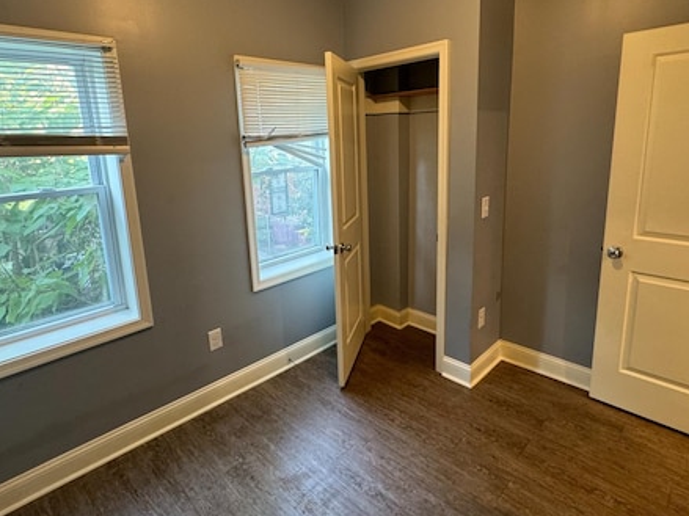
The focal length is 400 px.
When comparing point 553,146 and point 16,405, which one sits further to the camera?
point 553,146

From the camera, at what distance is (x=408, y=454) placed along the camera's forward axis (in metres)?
2.03

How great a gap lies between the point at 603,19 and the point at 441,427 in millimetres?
2244

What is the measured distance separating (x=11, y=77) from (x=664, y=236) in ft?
9.57

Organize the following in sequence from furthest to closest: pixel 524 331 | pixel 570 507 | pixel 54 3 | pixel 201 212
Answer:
pixel 524 331 > pixel 201 212 > pixel 570 507 > pixel 54 3

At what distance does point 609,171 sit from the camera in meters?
2.05

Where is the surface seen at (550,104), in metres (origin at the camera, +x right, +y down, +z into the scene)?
(1.16, -0.88, 2.18)

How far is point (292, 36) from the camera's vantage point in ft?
7.43

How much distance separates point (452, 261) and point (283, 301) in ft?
3.61

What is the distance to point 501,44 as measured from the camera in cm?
212

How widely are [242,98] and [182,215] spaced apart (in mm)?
718

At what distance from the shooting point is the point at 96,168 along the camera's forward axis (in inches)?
70.7

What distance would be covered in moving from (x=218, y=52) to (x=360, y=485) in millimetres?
2183

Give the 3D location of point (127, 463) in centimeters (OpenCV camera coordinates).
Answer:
(-103, 96, 200)

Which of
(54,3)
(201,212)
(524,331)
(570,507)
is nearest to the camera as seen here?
(54,3)

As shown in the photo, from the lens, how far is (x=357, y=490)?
1.84 m

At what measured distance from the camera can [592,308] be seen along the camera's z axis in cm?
232

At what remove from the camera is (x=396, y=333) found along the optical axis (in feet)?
10.6

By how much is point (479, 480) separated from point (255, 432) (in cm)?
111

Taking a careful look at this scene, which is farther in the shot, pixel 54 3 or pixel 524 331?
pixel 524 331

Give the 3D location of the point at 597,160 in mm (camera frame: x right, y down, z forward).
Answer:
(1350, -531, 2107)

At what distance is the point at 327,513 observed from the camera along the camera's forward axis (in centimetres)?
174
